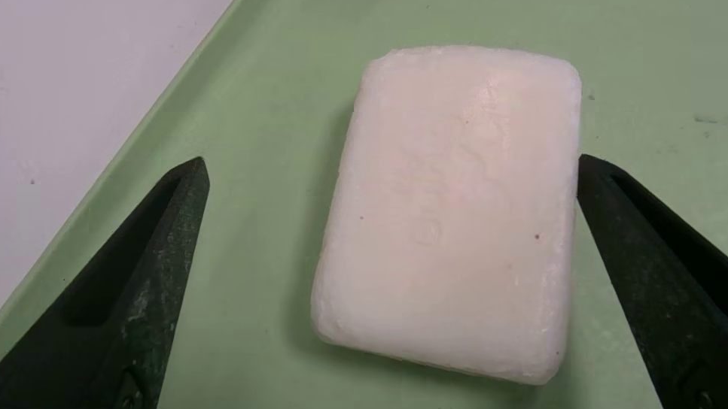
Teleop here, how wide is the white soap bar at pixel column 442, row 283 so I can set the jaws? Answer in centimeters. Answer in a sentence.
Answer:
It measures about 5.7 cm.
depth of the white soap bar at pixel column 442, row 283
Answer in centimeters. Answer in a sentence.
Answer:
It's 10.9 cm away.
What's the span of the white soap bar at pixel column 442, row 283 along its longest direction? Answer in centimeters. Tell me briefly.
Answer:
Best guess, 8.1 cm.
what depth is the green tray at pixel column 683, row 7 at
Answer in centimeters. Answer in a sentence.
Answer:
It's 16.3 cm away.
